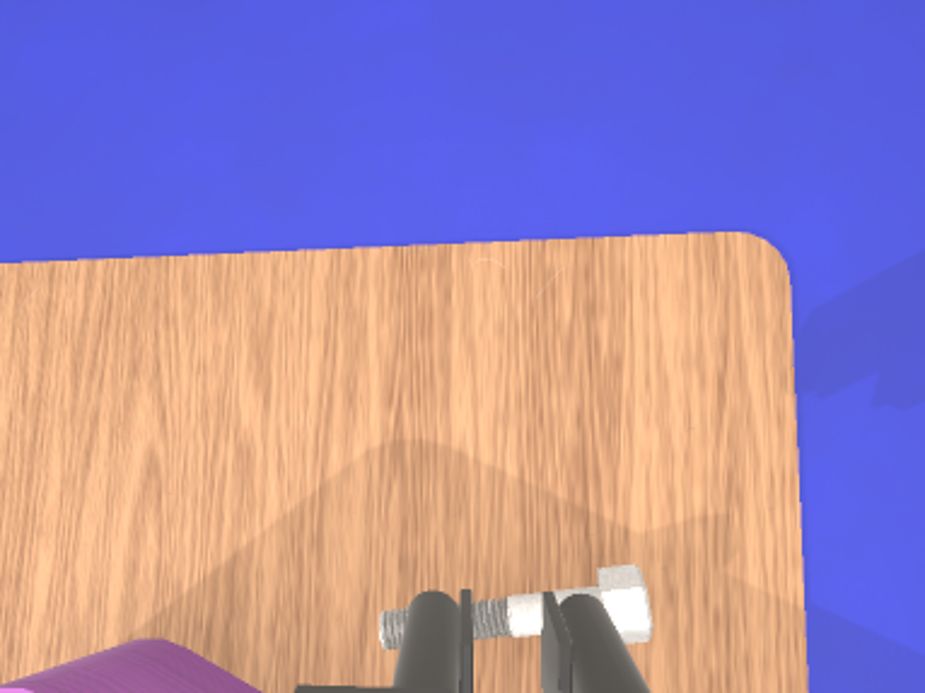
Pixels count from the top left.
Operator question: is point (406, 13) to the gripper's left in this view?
yes
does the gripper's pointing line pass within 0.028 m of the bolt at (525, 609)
yes
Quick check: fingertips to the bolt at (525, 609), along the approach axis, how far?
Estimated 46 mm.
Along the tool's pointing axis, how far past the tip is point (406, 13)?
About 112 mm along the axis.
